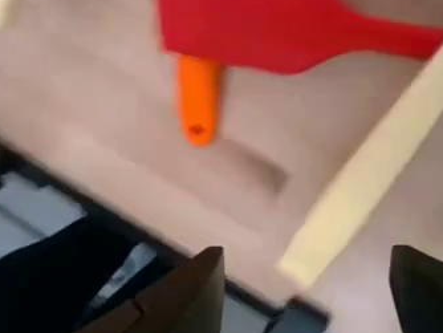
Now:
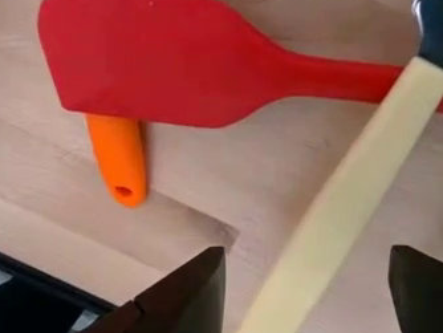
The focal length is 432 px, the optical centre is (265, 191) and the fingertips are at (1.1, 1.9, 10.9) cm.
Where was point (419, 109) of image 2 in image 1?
out of view
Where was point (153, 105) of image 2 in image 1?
[237, 50]
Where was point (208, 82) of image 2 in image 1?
[288, 33]
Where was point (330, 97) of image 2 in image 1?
[388, 53]
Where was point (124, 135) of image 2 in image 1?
[205, 81]
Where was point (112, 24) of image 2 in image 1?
out of view
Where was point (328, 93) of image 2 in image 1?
[386, 50]
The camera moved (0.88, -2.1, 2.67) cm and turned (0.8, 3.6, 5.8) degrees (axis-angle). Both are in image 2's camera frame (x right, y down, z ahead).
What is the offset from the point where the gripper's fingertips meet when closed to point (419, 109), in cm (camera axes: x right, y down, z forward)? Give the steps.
Match in image 1: out of view, so can't triangulate
Depth by eye ≈ 10.2 cm
Right of the camera = (x - centre x) * depth / focal length = (419 - 265) * 10.2 / 432 = 3.6 cm
Down from the camera = (y - centre y) * depth / focal length = (109 - 191) * 10.2 / 432 = -1.9 cm
Offset = (right, down, depth) - fingertips = (3.6, -1.9, 10.2) - (1.1, 1.9, 10.9) = (2.5, -3.8, -0.7) cm
Between the fingers? no
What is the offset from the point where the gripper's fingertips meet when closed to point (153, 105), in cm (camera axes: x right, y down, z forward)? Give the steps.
Match in image 1: (237, 50)
Lens distortion: small
Corrected for the turn = (237, 50) rotated by (-0.8, -3.6, -5.8) degrees = (196, 61)
Disparity in y = 61 - 105 = -44 px
Pixels from centre = 61 - 191 = -130 px
Depth = (focal length * move down - pixels from centre * move ahead) / disparity = (432 * (-2.1) - (-130) * 2.67) / (-44) = (-907.2 - (-347.1)) / (-44) = -560.1 / (-44) = 12.7 cm
Right of the camera = (x - centre x) * depth / focal length = (153 - 265) * 12.7 / 432 = -3.3 cm
Down from the camera = (y - centre y) * depth / focal length = (105 - 191) * 12.7 / 432 = -2.5 cm
Offset = (right, down, depth) - fingertips = (-3.3, -2.5, 12.7) - (1.1, 1.9, 10.9) = (-4.4, -4.4, 1.8) cm
Between the fingers? no
